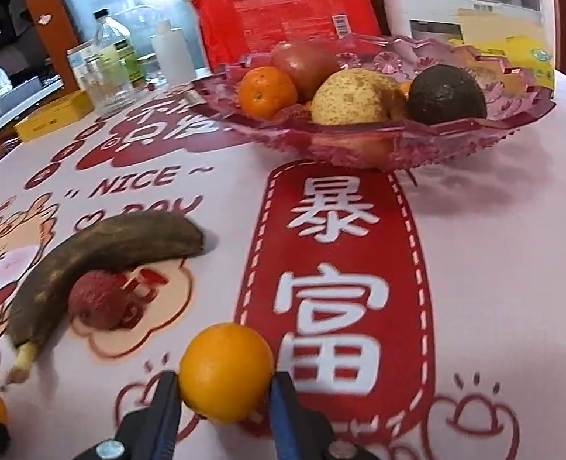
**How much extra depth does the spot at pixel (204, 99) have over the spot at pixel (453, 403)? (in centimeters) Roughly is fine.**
12 cm.

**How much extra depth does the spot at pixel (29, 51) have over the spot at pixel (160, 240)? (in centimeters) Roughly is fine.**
157 cm.

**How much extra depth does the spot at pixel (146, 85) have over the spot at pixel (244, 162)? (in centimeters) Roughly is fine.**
36 cm.

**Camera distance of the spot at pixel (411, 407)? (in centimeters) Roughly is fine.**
12 cm.

